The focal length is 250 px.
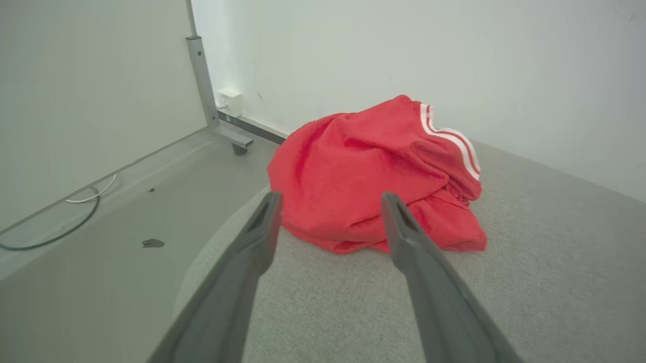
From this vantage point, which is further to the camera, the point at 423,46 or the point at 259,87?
the point at 259,87

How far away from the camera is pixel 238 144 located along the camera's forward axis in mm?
864

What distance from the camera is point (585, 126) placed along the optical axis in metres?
0.493

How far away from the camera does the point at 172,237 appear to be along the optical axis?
629 millimetres

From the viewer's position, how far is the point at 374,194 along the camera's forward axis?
22.3 cm

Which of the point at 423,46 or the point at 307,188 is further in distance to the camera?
the point at 423,46

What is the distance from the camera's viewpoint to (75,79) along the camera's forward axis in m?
0.525

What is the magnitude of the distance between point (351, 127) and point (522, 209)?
0.789 feet

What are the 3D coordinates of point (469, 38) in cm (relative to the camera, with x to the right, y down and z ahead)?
(32.1, -33.7, 52.0)

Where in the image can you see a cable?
(70, 231)

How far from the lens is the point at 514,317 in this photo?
20.5 cm

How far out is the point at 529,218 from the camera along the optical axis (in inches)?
11.33

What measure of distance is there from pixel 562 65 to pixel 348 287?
0.621m

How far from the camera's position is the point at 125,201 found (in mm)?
708

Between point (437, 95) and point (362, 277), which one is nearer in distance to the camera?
point (362, 277)

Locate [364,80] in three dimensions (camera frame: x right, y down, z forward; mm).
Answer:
(114, -312, 679)

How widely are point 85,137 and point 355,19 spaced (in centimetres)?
73.9

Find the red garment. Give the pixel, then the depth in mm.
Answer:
[373, 172], 234 mm

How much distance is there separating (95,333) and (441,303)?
64.4 cm
